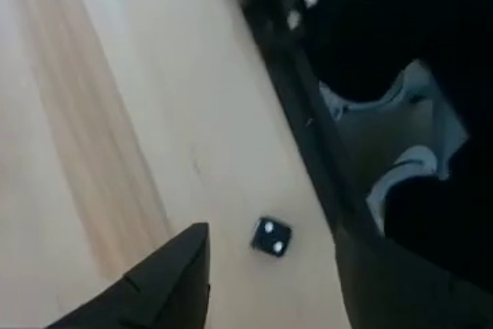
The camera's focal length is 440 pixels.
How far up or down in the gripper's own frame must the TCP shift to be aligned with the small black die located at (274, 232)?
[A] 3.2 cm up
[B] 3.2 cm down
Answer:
[B]
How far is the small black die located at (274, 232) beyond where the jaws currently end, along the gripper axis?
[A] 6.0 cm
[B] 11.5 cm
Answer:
[A]
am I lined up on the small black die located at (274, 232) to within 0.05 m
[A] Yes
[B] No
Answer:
[A]
